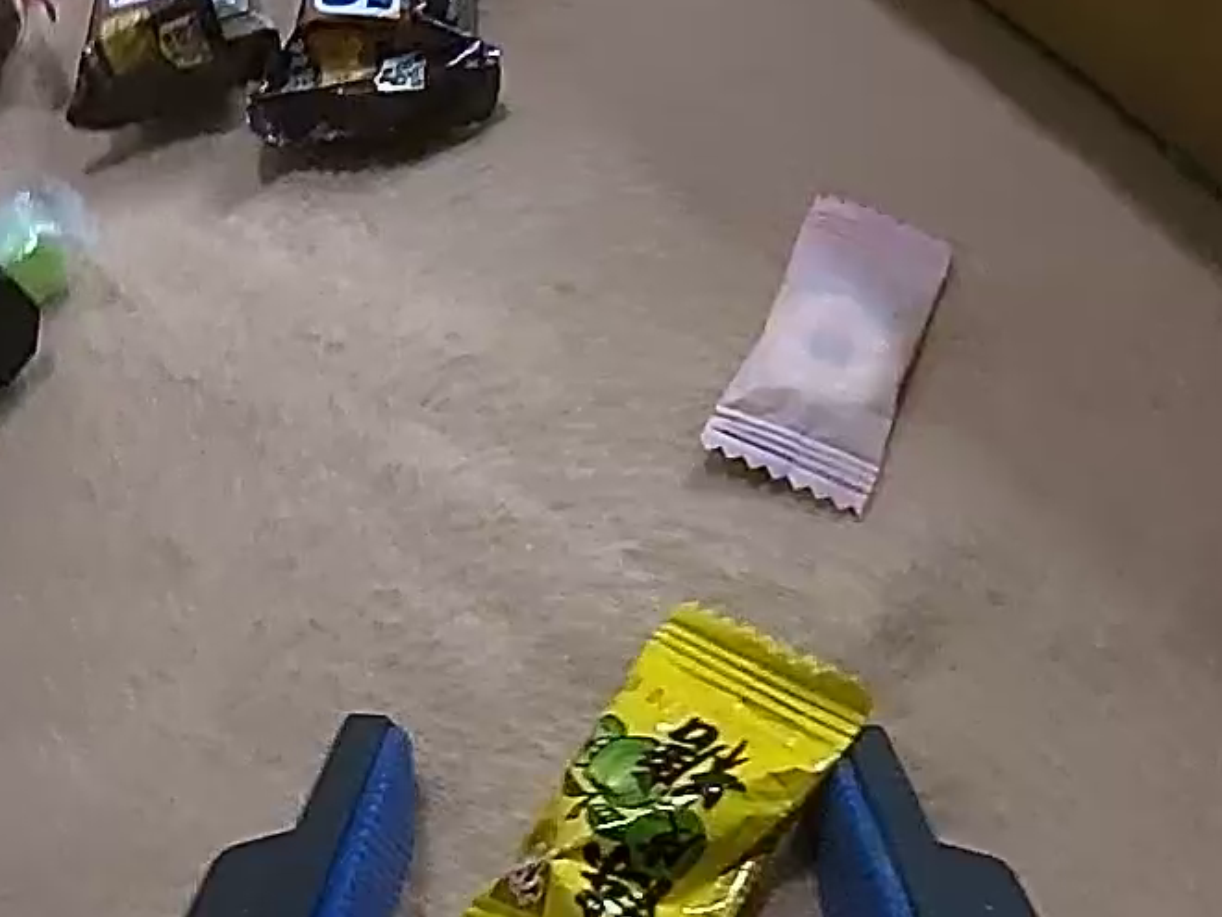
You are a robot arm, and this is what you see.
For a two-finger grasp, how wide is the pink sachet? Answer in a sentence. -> The physical width of the pink sachet comes out to 2 cm.
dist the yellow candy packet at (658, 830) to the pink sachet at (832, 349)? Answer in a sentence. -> Measured point to point, the yellow candy packet and the pink sachet are 7 cm apart.
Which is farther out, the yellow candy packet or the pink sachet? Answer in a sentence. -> Looking at the yellow candy packet and the pink sachet, the one further back is the pink sachet.
